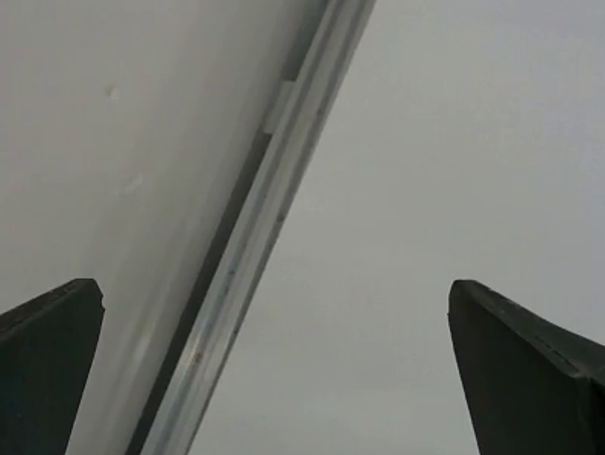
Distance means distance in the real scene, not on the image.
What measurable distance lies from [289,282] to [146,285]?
0.115 metres

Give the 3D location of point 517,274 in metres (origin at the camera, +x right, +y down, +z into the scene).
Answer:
(0.158, 0.035, 0.435)

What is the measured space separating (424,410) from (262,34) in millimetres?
403

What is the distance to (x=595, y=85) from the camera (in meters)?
0.506

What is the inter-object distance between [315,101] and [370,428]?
1.041 feet

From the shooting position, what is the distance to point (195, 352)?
0.473 m

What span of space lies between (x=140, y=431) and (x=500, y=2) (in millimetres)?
512

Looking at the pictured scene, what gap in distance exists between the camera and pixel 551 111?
0.502m

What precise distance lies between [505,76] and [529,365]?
0.481 m

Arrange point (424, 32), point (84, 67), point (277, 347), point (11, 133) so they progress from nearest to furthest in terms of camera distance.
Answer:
point (11, 133) < point (84, 67) < point (277, 347) < point (424, 32)

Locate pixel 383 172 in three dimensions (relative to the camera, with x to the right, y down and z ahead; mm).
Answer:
(69, -46, 506)

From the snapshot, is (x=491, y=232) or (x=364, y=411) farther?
(x=491, y=232)

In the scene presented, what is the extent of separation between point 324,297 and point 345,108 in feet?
0.619

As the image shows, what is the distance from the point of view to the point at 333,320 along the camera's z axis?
0.446 meters

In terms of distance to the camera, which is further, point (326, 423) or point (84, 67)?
point (326, 423)

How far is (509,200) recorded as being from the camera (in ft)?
1.533

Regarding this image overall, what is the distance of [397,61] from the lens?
0.566 m

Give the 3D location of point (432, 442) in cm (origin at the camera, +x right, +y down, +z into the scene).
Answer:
(8.5, 14.1, 38.9)

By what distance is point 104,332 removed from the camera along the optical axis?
435mm

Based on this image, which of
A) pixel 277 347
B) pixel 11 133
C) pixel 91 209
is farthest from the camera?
pixel 277 347

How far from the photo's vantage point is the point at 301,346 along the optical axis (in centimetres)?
44.1

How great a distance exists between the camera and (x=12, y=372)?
0.102 metres

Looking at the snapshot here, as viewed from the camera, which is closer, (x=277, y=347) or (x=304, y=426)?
(x=304, y=426)
